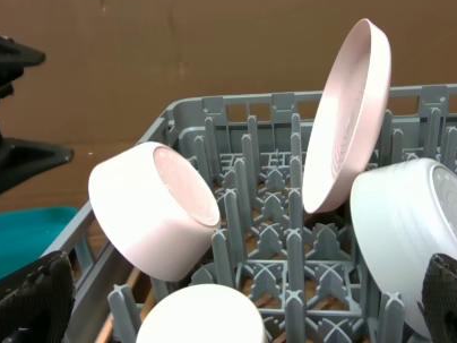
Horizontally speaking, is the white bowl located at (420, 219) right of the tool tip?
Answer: Yes.
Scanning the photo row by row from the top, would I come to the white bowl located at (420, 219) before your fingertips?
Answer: Yes.
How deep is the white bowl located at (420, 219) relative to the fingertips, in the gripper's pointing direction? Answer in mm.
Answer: About 95 millimetres.
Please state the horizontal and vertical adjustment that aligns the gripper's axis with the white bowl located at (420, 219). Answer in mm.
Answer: 96 millimetres right / 54 millimetres down.
